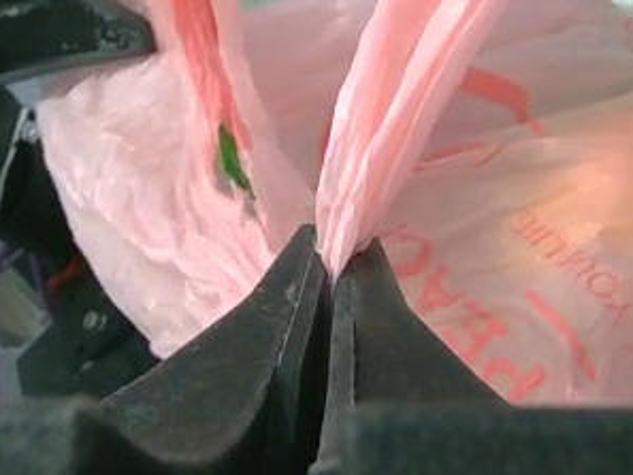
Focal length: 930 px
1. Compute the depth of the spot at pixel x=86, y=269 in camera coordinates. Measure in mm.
578
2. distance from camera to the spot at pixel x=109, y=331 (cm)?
54.8
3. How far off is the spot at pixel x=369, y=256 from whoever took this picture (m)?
0.128
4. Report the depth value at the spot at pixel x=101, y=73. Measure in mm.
333
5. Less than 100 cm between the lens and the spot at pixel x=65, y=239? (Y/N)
Y
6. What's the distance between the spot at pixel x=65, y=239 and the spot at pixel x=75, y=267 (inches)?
0.9
